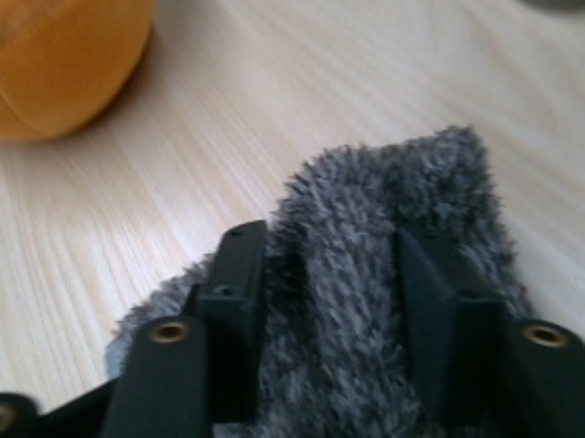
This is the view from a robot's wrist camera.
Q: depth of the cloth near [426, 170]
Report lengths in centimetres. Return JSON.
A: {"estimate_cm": 10.5}
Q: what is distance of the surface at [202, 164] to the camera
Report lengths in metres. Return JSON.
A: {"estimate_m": 0.187}
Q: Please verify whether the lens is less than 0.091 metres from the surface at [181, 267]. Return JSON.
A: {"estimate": false}
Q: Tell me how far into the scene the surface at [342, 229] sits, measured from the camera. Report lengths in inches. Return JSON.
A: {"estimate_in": 3.9}
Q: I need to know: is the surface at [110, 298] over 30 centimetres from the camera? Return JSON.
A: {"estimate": false}
